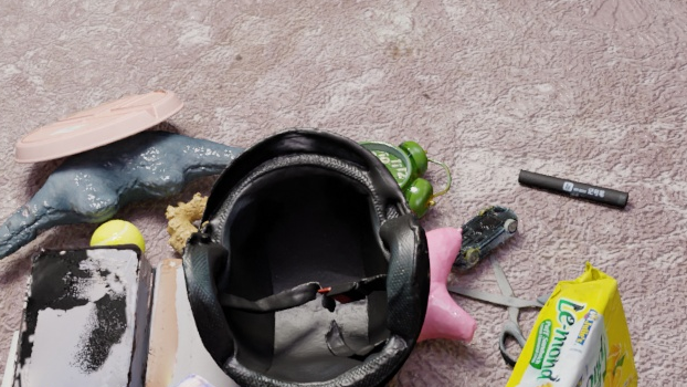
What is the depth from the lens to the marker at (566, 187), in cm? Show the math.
Edges: (518, 176), (628, 202)
Actual span across the line of sight ≈ 13.8 cm
Span in pixels = √((628 − 518)² + (202 − 176)²) = 113 px
Focal length ≈ 1010 px
Depth = focal length × actual span / span in pixels = 1010 × 13.8 / 113 = 123.3 cm
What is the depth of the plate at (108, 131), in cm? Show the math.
Edges: (15, 154), (179, 99)
Actual span across the line of sight ≈ 22.5 cm
Span in pixels = √((179 − 15)² + (154 − 99)²) = 173 px
Depth = focal length × actual span / span in pixels = 1010 × 22.5 / 173 = 131.4 cm
